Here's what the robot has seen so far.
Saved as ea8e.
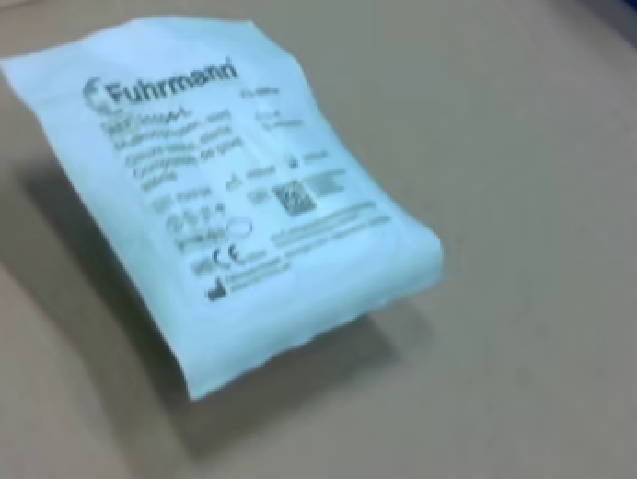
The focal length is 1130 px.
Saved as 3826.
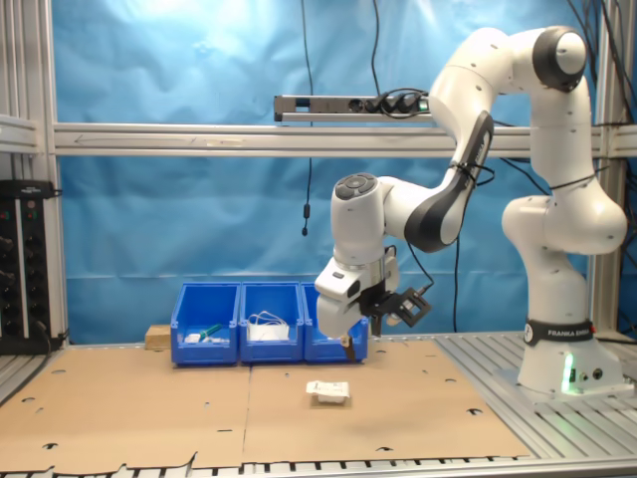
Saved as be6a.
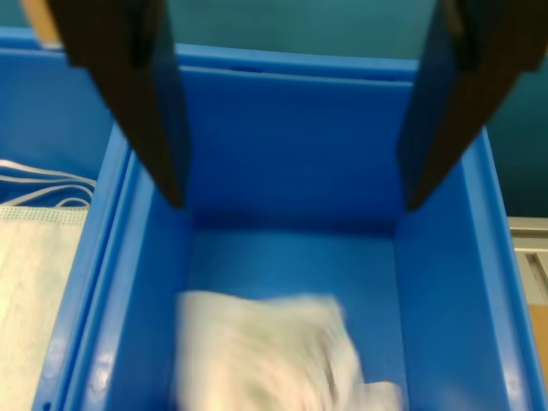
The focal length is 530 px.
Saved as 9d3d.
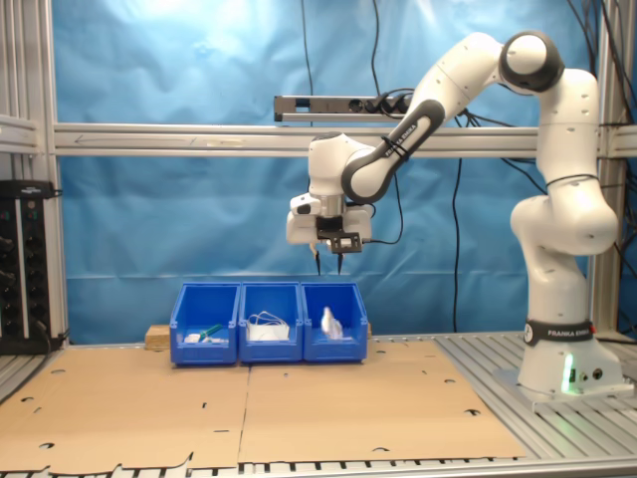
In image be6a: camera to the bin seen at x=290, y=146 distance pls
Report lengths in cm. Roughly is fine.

30 cm.

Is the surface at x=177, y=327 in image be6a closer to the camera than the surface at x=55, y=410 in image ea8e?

No.

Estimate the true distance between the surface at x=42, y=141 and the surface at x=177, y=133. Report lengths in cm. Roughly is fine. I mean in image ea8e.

4 cm.

